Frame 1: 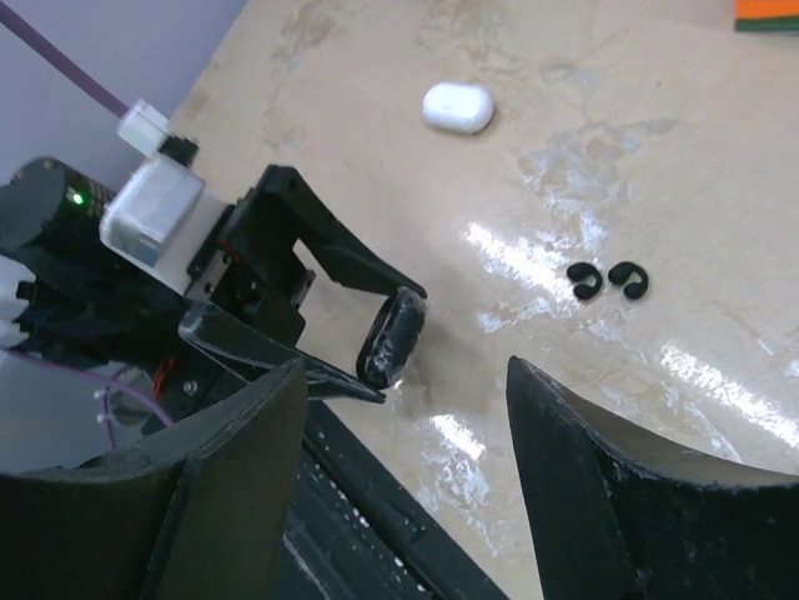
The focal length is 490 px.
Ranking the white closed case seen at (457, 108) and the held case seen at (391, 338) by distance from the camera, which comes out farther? The white closed case
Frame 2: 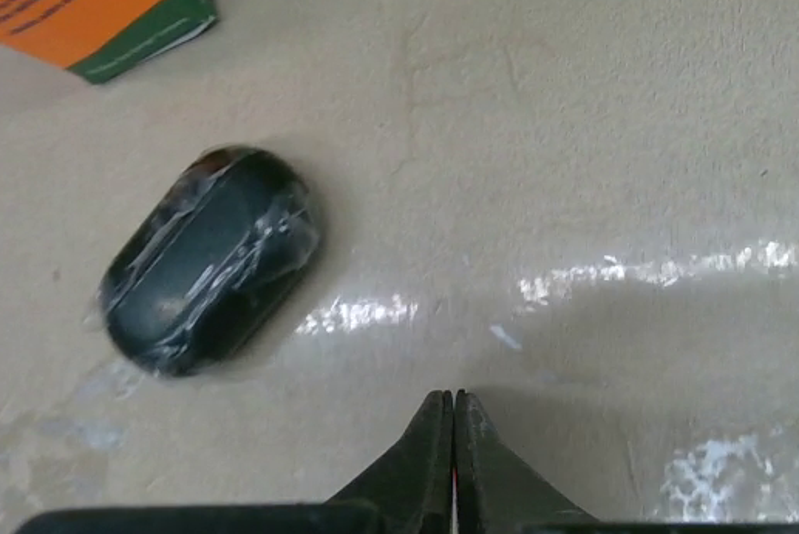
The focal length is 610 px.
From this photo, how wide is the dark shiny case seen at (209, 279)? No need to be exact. Approx. 37 millimeters
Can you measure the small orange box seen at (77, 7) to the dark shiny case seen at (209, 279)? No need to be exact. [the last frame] Approx. 75 millimeters
